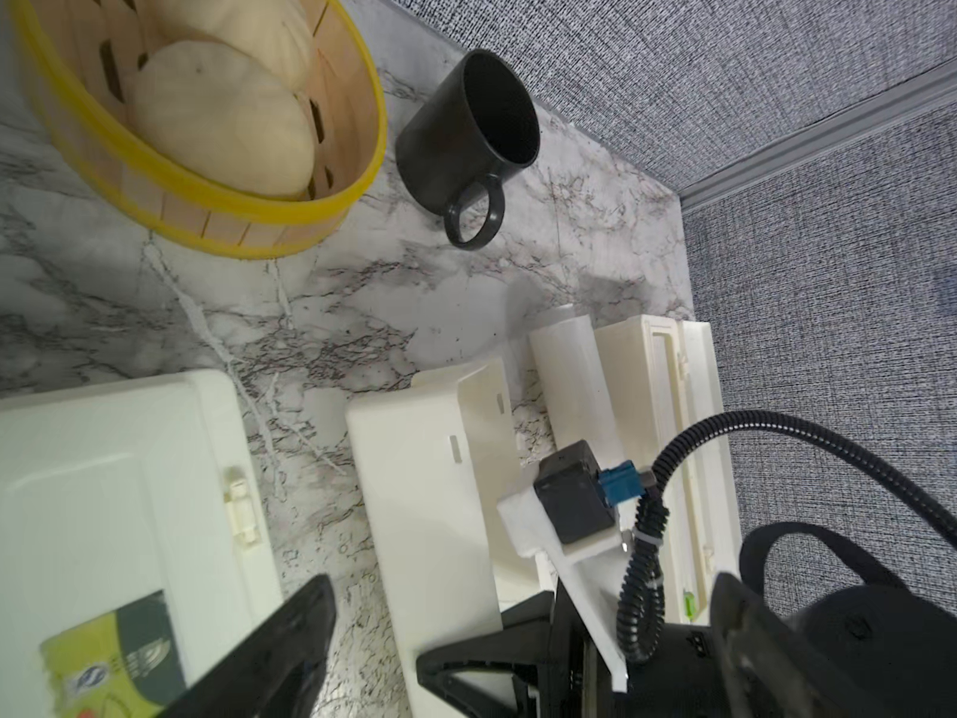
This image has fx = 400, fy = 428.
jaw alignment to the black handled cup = Left by 1 inch, up by 4 inches
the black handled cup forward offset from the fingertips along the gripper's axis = 10 inches
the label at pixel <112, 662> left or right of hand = Left
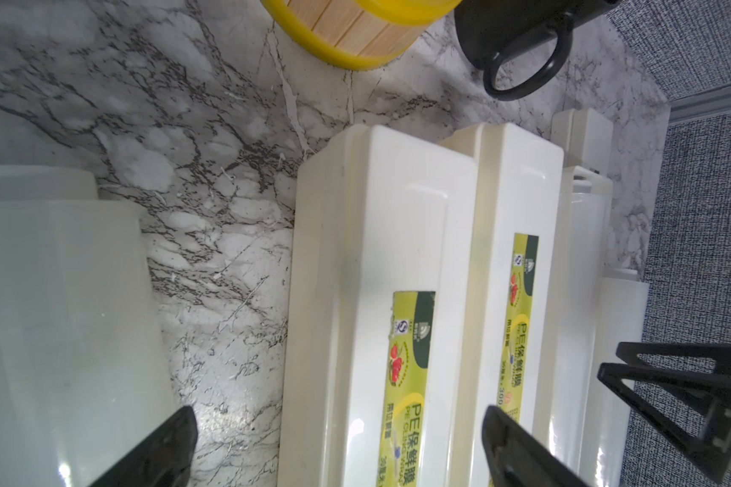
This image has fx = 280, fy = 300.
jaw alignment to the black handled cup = Right by 5 inches, up by 6 inches
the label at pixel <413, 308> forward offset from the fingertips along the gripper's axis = 2 inches
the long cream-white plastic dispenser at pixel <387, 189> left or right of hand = Right
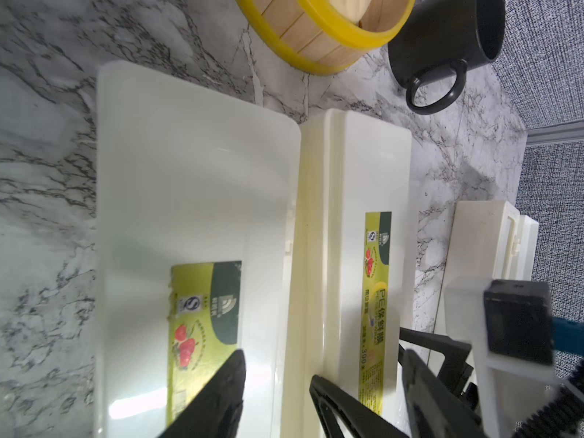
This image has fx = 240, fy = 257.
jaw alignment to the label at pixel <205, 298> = Left by 2 inches, up by 0 inches
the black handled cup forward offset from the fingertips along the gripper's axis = 9 inches
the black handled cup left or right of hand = Right
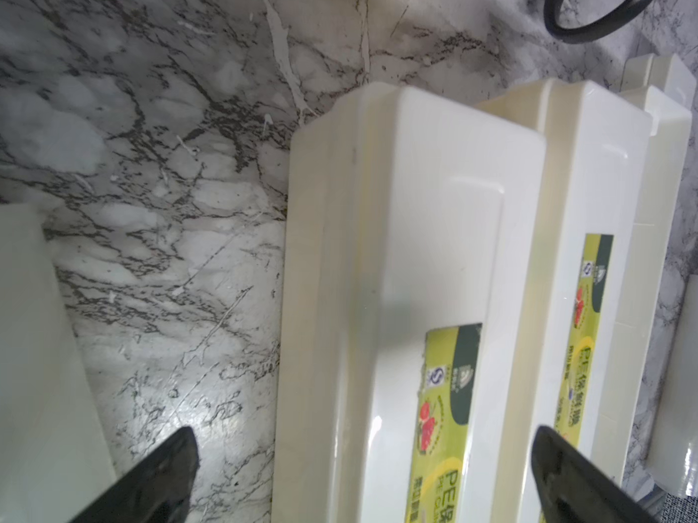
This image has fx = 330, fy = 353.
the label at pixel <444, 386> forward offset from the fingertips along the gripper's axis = 1 inch
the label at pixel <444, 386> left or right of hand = Right
